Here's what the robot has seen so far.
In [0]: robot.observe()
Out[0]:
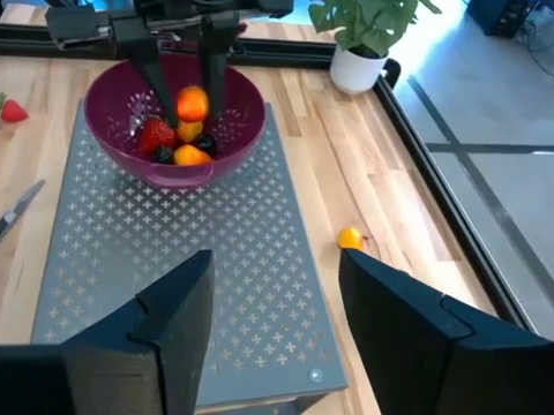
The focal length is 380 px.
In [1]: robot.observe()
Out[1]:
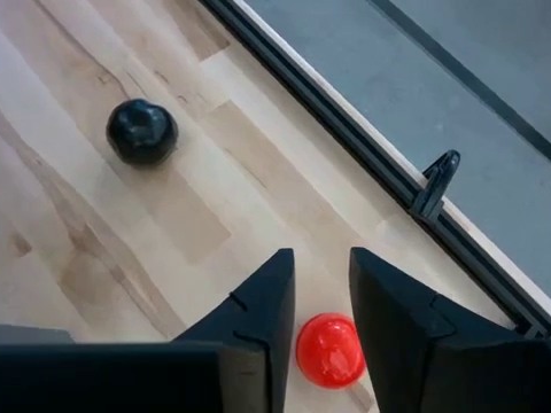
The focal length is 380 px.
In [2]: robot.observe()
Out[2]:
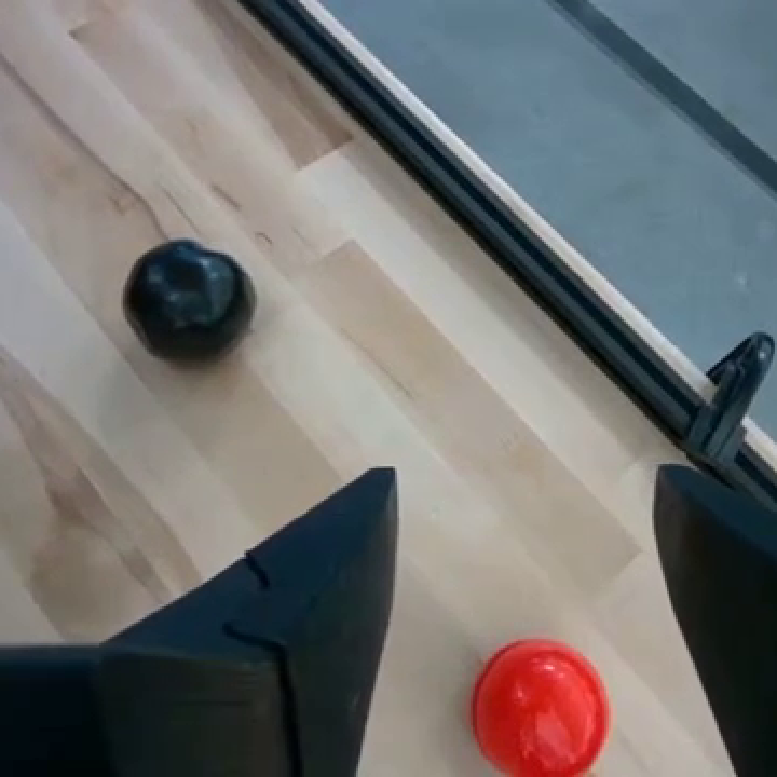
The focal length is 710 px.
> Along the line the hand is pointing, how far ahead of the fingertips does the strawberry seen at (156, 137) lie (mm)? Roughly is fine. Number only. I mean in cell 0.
250
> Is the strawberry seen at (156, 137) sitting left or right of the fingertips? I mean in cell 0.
left
